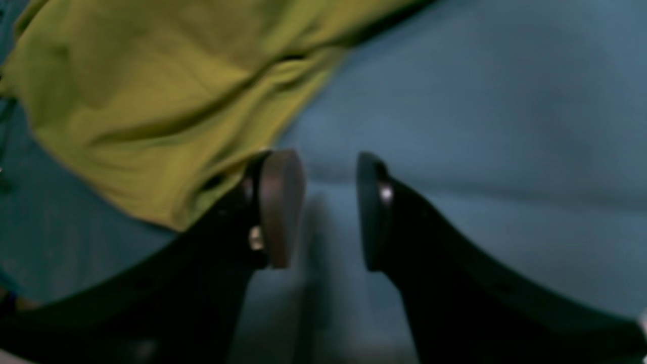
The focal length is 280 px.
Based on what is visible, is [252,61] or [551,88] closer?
[551,88]

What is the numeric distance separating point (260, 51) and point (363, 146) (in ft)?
0.286

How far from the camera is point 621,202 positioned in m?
0.122

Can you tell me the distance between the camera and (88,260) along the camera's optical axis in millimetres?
254

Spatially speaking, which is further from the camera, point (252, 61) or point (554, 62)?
point (252, 61)

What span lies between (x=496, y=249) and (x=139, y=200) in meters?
0.246

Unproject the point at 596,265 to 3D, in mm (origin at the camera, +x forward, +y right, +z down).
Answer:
(124, 124, 38)

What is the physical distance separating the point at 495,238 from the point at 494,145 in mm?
47

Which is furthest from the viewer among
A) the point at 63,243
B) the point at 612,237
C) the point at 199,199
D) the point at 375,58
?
the point at 63,243

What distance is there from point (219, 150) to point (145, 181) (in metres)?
0.075

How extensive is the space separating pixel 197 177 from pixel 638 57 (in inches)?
9.94

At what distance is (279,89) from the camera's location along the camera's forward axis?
18.3 centimetres

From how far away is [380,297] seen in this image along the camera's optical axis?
16.1cm

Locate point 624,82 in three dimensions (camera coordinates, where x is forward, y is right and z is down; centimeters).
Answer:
(12.3, 13.7, -4.6)

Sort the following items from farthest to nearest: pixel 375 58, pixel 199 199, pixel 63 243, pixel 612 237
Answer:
pixel 63 243 → pixel 199 199 → pixel 375 58 → pixel 612 237

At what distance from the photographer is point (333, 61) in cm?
17.4

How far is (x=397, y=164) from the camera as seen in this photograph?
16.0 cm

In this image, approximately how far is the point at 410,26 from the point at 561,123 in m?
0.093

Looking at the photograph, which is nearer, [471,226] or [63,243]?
[471,226]

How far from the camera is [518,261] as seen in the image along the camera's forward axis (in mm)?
136

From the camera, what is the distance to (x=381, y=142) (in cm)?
16.3

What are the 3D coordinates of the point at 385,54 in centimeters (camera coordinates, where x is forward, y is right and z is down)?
(16.4, 3.7, -7.6)

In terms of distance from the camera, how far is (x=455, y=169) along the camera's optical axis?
0.486 ft
